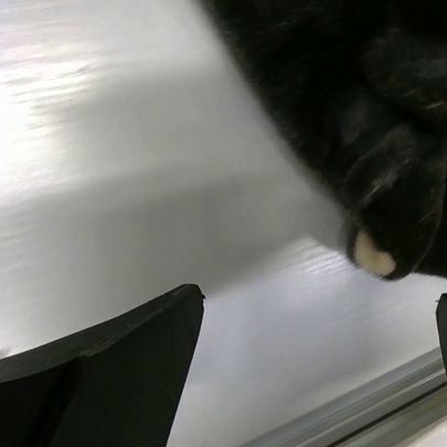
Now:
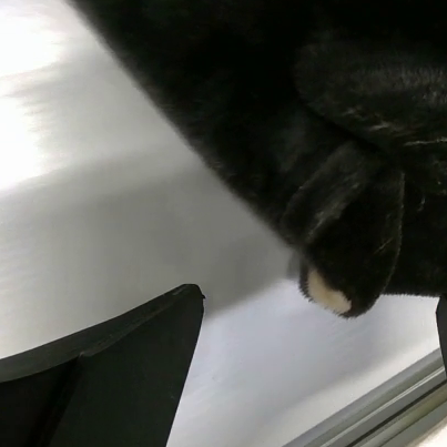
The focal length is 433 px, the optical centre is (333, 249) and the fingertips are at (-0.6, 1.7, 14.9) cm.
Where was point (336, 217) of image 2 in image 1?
[389, 186]
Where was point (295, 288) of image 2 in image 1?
[342, 256]
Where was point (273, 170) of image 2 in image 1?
[337, 142]
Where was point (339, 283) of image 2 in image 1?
[387, 245]
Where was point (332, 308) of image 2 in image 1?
[375, 272]
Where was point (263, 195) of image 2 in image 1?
[327, 164]
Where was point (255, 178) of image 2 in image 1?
[323, 147]
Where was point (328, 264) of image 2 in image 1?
[378, 228]
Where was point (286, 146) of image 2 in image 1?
[350, 124]
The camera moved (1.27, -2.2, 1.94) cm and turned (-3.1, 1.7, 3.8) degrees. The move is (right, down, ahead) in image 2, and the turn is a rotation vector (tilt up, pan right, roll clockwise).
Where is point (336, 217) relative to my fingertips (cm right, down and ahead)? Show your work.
In image 1: (389, 186)
Lens distortion: small
Without the rotation = (389, 186) rotated by (3.1, -1.7, -3.8) degrees = (371, 159)
Disparity in y = 159 - 217 = -58 px
Pixels from centre = 159 - 249 = -90 px
Depth = (focal length * move down - pixels from centre * move ahead) / disparity = (433 * (-2.2) - (-90) * 1.94) / (-58) = (-952.6 - (-174.6)) / (-58) = -778 / (-58) = 13.4 cm
Right of the camera = (x - centre x) * depth / focal length = (336 - 333) * 13.4 / 433 = 0.1 cm
Down from the camera = (y - centre y) * depth / focal length = (217 - 249) * 13.4 / 433 = -1.0 cm
Offset = (right, down, depth) - fingertips = (0.1, -1.0, 13.4) - (-0.6, 1.7, 14.9) = (0.7, -2.7, -1.5) cm
Between the fingers? no
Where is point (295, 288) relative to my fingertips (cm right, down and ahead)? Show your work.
In image 1: (342, 256)
Lens distortion: small
Without the rotation = (342, 256) rotated by (3.1, -1.7, -3.8) degrees = (329, 232)
Disparity in y = 232 - 288 = -56 px
Pixels from centre = 232 - 249 = -17 px
Depth = (focal length * move down - pixels from centre * move ahead) / disparity = (433 * (-2.2) - (-17) * 1.94) / (-56) = (-952.6 - (-32.98)) / (-56) = -919.62 / (-56) = 16.4 cm
Right of the camera = (x - centre x) * depth / focal length = (295 - 333) * 16.4 / 433 = -1.4 cm
Down from the camera = (y - centre y) * depth / focal length = (288 - 249) * 16.4 / 433 = 1.5 cm
Offset = (right, down, depth) - fingertips = (-1.4, 1.5, 16.4) - (-0.6, 1.7, 14.9) = (-0.8, -0.2, 1.5) cm
Between the fingers? maybe
